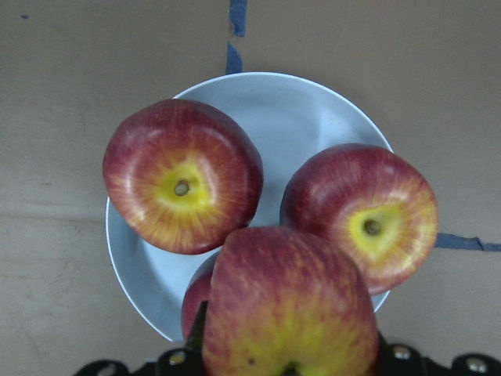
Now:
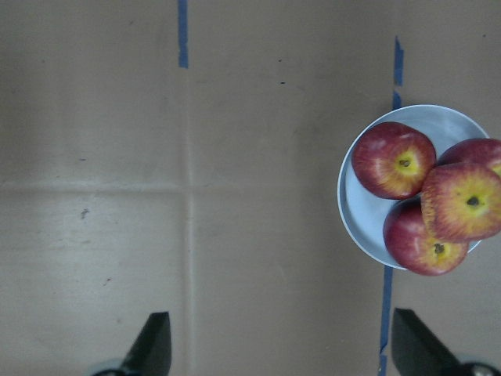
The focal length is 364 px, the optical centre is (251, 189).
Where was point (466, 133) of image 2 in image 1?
[354, 133]
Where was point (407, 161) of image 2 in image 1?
[187, 184]
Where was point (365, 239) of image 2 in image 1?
[172, 305]
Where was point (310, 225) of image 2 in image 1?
[83, 274]
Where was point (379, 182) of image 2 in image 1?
[129, 222]
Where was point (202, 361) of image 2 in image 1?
out of view
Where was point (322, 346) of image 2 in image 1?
out of view
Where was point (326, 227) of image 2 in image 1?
[110, 279]
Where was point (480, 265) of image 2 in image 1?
hidden
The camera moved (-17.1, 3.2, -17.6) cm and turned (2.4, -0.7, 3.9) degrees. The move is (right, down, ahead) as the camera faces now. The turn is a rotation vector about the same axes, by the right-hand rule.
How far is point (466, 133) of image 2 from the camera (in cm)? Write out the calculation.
Same point in image 1: (354, 133)
Lens distortion: small
Corrected for the turn = (354, 133) rotated by (-2.4, 0.7, -3.9) degrees = (355, 141)
Shift in x = 355 - 466 = -111 px
Pixels from centre = 355 - 251 = 104 px
Depth = (focal length × move right - pixels from centre × move ahead) / shift = (364 × (-17.1) - 104 × (-17.6)) / (-111) = (-6224.4 - (-1830.4)) / (-111) = -4394 / (-111) = 39.6 cm
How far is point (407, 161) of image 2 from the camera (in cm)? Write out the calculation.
Same point in image 1: (187, 184)
Lens distortion: small
Corrected for the turn = (187, 184) rotated by (-2.4, 0.7, -3.9) degrees = (192, 203)
Shift in x = 192 - 407 = -215 px
Pixels from centre = 192 - 251 = -59 px
Depth = (focal length × move right - pixels from centre × move ahead) / shift = (364 × (-17.1) - (-59) × (-17.6)) / (-215) = (-6224.4 - 1038.4) / (-215) = -7262.8 / (-215) = 33.8 cm
